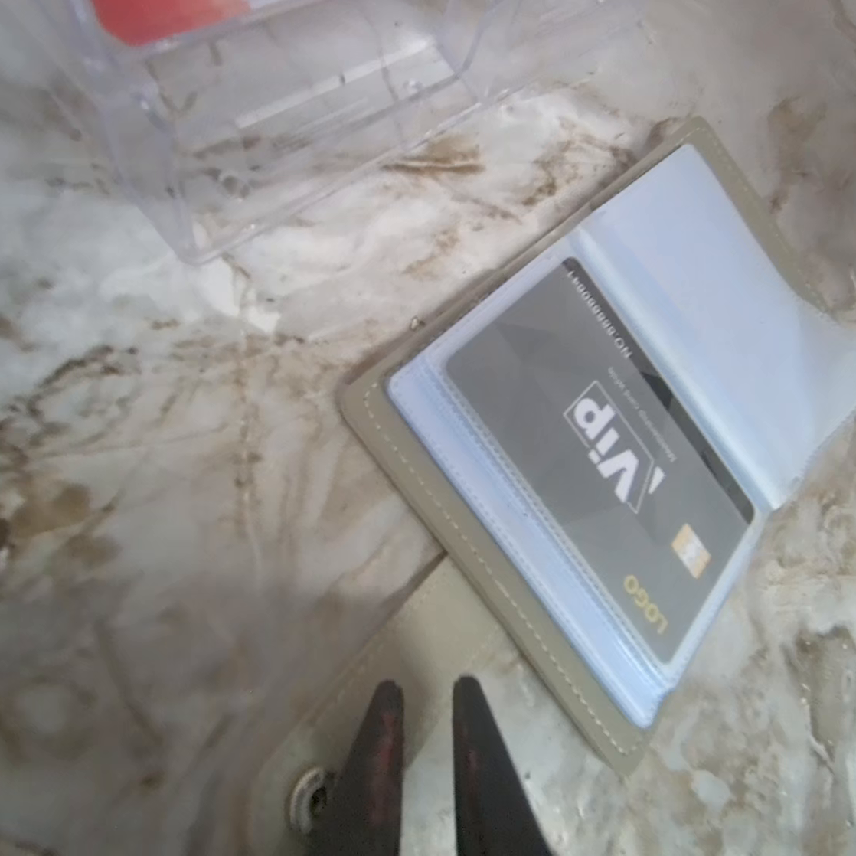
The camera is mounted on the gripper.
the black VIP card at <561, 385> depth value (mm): 132
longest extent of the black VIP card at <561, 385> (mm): 87
